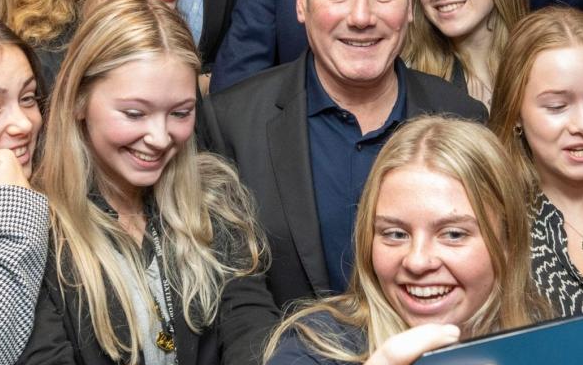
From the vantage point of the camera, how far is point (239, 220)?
2144 mm

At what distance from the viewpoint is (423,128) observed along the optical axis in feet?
5.85

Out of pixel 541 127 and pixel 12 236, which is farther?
pixel 541 127

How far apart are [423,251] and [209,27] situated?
1.72 meters

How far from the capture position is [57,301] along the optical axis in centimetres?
182

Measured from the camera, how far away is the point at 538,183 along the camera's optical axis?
7.34ft

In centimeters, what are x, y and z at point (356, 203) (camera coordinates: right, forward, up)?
(14, 239, -5)

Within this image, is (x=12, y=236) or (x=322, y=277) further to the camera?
(x=322, y=277)

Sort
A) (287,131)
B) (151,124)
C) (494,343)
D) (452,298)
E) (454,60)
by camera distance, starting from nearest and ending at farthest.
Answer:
(494,343)
(452,298)
(151,124)
(287,131)
(454,60)

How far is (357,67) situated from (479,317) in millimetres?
808

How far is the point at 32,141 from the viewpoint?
6.45 feet

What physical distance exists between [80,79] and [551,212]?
964mm

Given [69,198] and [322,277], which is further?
[322,277]

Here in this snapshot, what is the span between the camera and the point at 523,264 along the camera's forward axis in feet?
5.86

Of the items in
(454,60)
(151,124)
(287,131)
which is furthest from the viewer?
(454,60)

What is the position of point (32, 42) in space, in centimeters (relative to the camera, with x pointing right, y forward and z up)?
(-61, 256, 33)

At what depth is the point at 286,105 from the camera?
2.43 meters

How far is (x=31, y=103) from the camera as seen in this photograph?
1989 millimetres

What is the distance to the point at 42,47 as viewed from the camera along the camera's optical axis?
99.9 inches

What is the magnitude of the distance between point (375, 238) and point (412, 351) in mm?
750

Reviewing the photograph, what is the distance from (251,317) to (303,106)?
0.60 metres

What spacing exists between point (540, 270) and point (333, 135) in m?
0.59

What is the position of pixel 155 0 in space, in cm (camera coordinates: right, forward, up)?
(-26, 211, 35)
